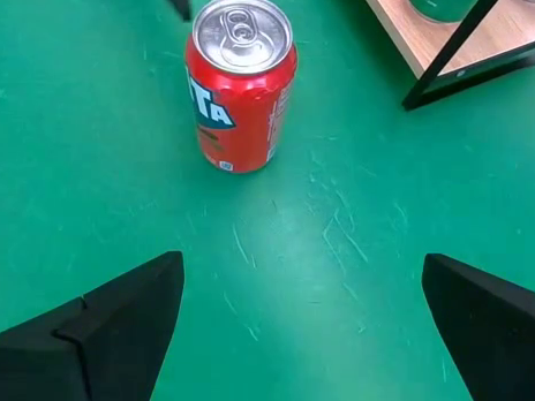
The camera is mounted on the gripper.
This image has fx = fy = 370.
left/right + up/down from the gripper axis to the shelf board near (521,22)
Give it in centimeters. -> Right: 21.7 cm, up: 9.2 cm.
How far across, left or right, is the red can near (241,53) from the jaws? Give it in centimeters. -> Left: 2.6 cm.
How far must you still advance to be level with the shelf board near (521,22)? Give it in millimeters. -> 276 mm.
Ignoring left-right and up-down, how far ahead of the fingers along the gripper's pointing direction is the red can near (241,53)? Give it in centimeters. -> 10.7 cm.
